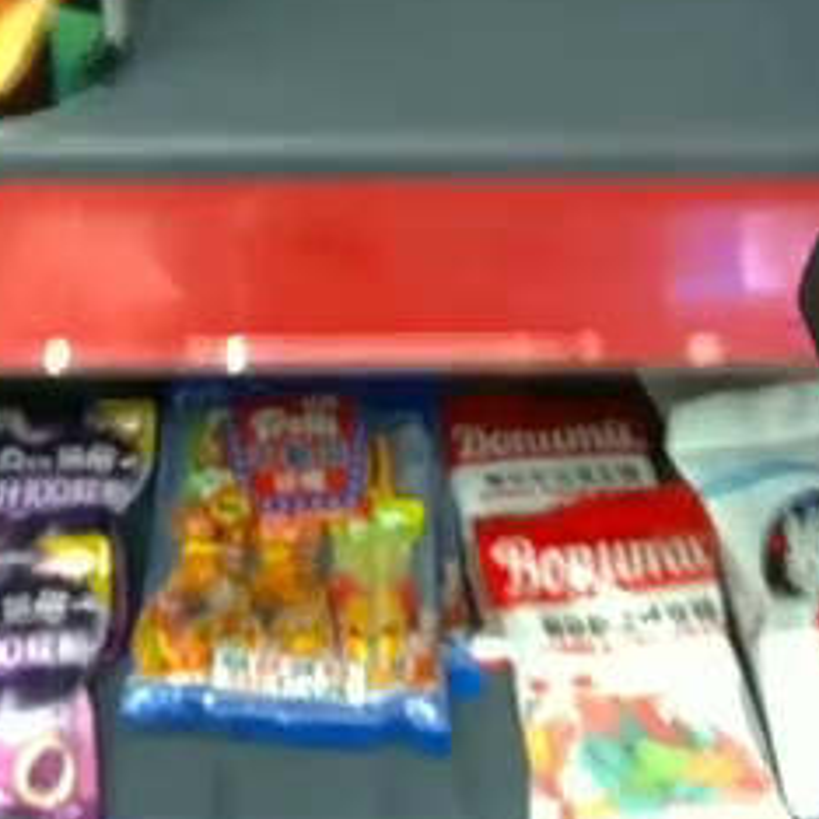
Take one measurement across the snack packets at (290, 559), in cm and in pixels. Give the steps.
Physical size: about 15.1 cm
Endpoints: (152, 555), (439, 564)
Apparent size = sqrt((439 - 152)^2 + (564 - 555)^2) = 287 px
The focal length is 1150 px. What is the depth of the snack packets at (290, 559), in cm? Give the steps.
Depth = focal length * physical size / apparent size = 1150 * 15.1 / 287 = 60.5 cm
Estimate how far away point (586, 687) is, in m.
0.561
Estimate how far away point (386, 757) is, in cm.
56.1
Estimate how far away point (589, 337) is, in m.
0.250
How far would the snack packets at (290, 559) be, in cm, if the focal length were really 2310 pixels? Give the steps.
Depth = focal length * physical size / apparent size = 2310 * 15.1 / 287 = 121.5 cm
